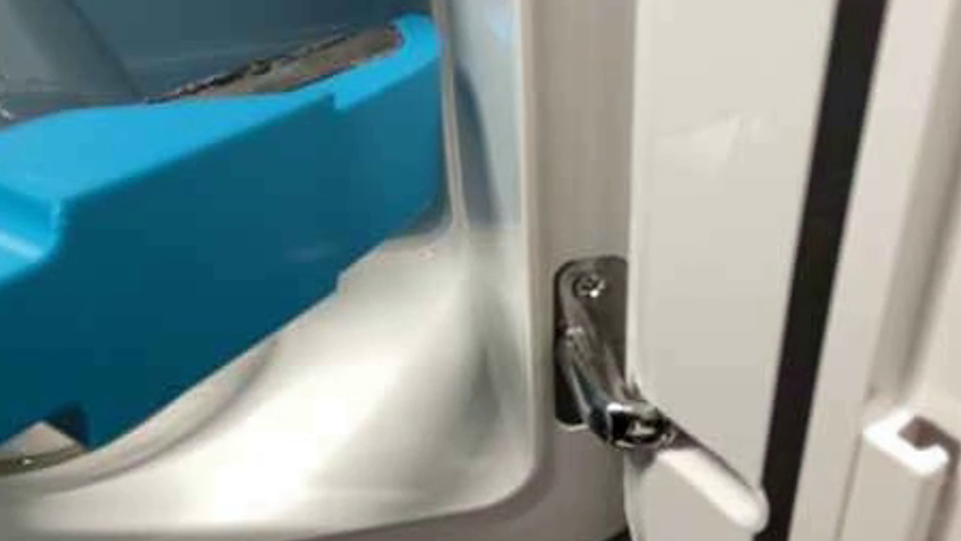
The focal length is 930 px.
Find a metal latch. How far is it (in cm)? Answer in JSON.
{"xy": [592, 287], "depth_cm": 14.5}
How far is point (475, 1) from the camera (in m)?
0.15
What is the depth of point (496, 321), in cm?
17.9
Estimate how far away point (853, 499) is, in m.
0.11
